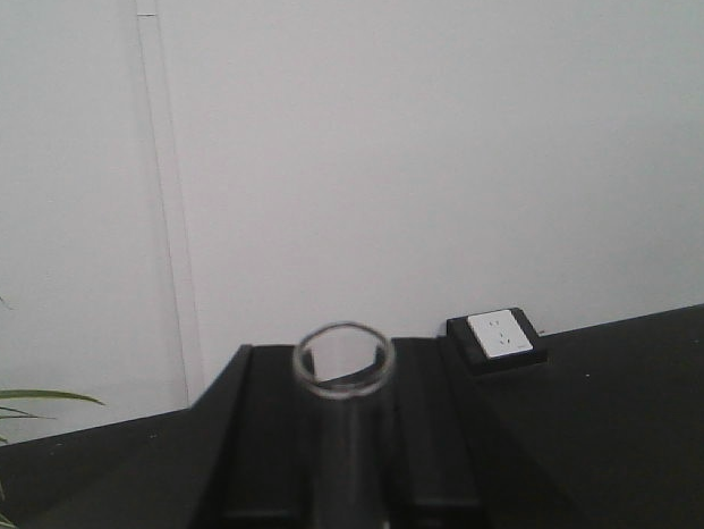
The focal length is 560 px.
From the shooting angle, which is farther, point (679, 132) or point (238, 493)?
point (679, 132)

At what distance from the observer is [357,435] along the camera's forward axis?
0.298 feet

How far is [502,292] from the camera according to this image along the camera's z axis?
1008 millimetres

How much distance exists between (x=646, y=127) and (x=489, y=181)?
1.082ft

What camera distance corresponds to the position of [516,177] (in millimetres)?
957

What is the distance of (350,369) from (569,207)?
998 millimetres

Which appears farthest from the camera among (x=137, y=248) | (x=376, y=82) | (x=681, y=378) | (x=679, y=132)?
(x=679, y=132)

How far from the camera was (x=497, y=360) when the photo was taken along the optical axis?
931 millimetres

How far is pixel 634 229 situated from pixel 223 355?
0.784 m

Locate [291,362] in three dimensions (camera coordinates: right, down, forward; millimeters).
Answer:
(-11, 19, 107)

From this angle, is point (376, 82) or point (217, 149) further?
point (376, 82)

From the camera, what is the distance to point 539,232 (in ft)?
3.285

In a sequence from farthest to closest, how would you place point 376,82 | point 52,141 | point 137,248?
1. point 376,82
2. point 137,248
3. point 52,141

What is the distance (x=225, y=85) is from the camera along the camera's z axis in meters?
0.763

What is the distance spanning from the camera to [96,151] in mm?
730

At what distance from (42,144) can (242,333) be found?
377mm

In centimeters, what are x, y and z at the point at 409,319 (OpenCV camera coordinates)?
(9.8, 9.3, 95.8)

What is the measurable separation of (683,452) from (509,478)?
2.554 feet

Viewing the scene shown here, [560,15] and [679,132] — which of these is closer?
[560,15]

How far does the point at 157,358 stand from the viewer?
2.716 feet

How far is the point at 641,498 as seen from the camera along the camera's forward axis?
64.6 cm

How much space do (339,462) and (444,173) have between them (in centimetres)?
85.3

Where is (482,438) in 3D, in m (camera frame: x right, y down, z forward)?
(0.020, 0.027, 0.090)
